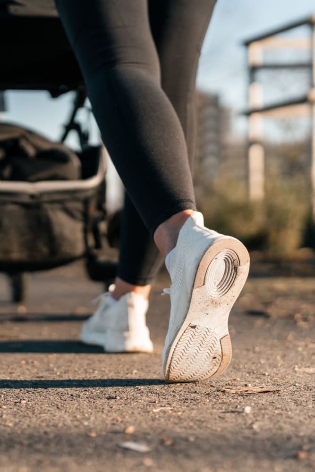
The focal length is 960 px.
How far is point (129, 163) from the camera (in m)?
1.477
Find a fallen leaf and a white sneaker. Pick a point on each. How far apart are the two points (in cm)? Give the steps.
Fallen leaf: at (135, 446), depth ~ 115.9 cm
White sneaker: at (201, 302), depth ~ 139.0 cm
Difference across the image ~ 18.3 cm
Depth difference = 139.0 - 115.9 = 23.1 cm
Distance = sqrt(difference across the image**2 + depth difference**2) = sqrt(18.3**2 + 23.1**2) = 29.5 cm
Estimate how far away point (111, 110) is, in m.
1.503
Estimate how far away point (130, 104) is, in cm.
148.8
